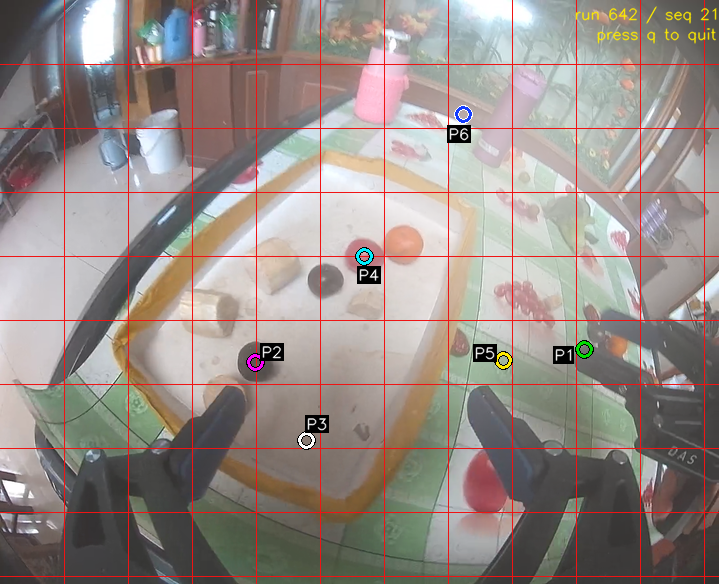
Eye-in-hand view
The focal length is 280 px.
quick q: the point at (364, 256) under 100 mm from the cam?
No
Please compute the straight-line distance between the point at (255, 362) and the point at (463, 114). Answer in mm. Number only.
1281
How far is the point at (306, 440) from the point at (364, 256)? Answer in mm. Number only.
144
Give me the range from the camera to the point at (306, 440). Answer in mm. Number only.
161
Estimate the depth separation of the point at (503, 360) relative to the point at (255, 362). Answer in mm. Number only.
60
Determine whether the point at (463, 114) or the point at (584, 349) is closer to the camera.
point at (584, 349)
